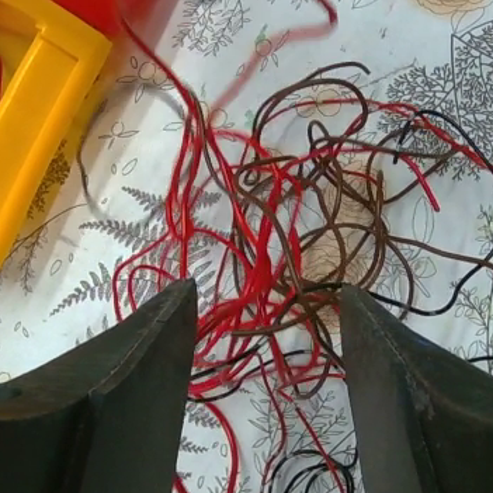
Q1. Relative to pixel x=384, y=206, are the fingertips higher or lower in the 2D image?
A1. Lower.

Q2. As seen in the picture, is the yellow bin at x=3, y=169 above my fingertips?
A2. Yes.

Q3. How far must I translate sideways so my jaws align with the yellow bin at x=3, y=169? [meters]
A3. Left by 0.114m.

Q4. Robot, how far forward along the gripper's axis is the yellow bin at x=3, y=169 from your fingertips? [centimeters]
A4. 8.7cm.

